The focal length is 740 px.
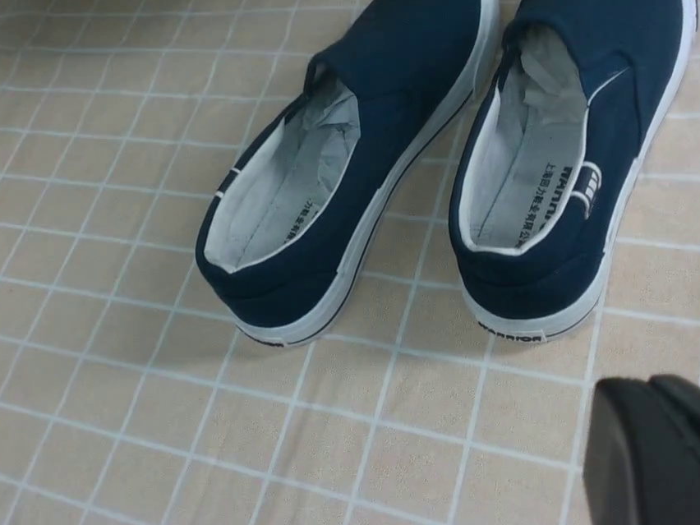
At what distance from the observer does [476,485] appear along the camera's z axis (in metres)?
0.35

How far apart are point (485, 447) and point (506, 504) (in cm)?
2.8

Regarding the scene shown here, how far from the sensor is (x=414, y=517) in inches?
13.72

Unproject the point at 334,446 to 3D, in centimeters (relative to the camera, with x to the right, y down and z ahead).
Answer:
(-0.8, 9.3, 37.7)

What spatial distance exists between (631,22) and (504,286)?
0.16m

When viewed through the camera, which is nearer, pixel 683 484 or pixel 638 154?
pixel 683 484

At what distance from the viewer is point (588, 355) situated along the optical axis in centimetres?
35.7

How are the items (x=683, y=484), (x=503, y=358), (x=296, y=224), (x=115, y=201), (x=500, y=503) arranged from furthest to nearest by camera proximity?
(x=115, y=201) > (x=296, y=224) > (x=503, y=358) > (x=500, y=503) > (x=683, y=484)

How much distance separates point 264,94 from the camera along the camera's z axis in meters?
0.51

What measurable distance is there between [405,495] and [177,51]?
14.83 inches

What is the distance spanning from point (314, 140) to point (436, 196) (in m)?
0.08

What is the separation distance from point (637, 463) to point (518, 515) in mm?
264

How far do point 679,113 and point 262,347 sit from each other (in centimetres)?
26.0

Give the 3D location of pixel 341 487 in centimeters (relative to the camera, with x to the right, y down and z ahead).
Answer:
(-0.4, 11.1, 36.6)

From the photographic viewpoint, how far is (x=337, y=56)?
37.9 cm

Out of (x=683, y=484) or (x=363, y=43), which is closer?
(x=683, y=484)

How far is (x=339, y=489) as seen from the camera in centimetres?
36.6

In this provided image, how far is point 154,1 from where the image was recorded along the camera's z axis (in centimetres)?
60.3

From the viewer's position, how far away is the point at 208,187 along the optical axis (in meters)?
0.49

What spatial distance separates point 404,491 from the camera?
1.166 ft

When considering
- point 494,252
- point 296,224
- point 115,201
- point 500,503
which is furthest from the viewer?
point 115,201

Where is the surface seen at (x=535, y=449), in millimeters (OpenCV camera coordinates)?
(85, 86, 345)

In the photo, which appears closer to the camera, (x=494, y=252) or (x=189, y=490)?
(x=494, y=252)
